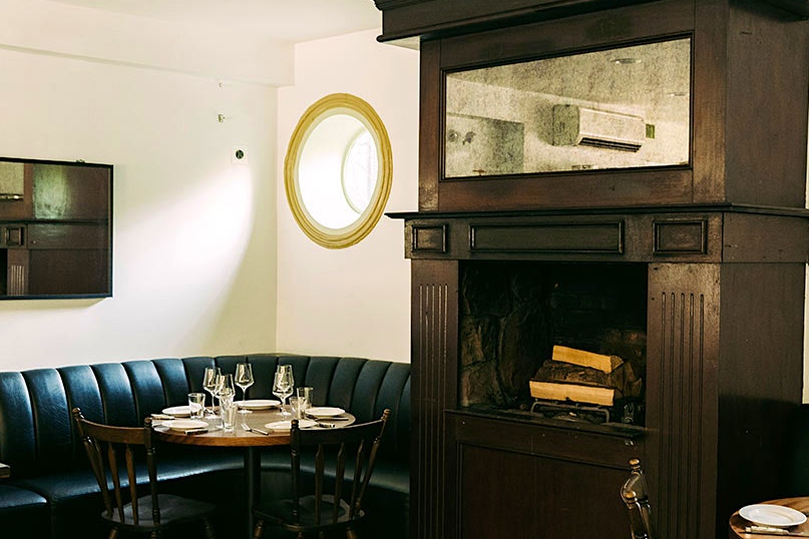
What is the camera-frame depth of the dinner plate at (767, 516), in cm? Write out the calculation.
Opposite edges: (737, 512), (806, 520)
Real span across the view ~ 21.1 cm
Apparent span = sqrt((806 - 737)**2 + (520 - 512)**2) = 69 px
Focal length ~ 1070 px
Depth = focal length * real span / apparent span = 1070 * 21.1 / 69 = 327.2 cm
